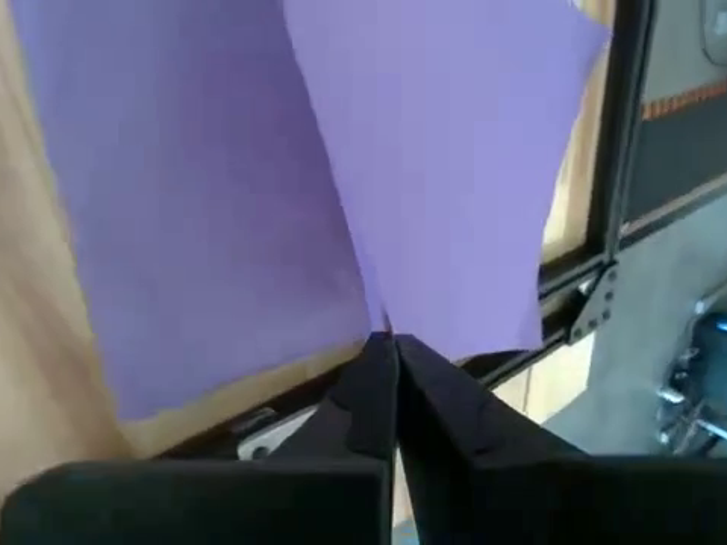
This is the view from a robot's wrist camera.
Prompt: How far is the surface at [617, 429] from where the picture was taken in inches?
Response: 117.4

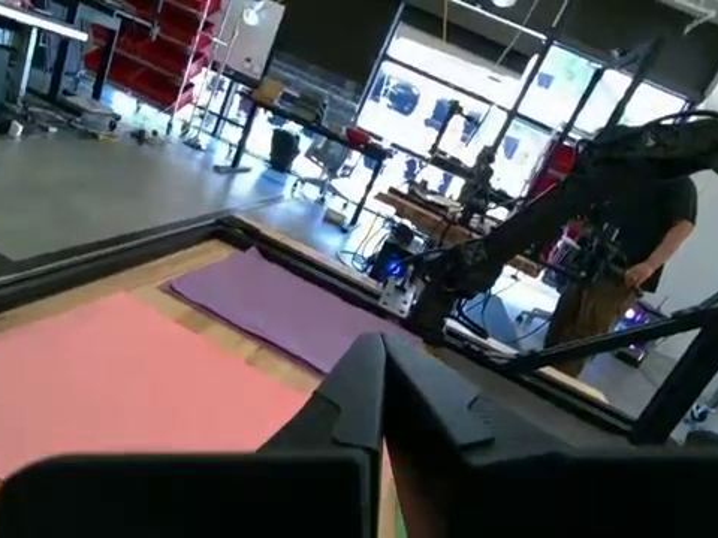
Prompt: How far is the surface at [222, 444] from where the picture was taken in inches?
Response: 14.9

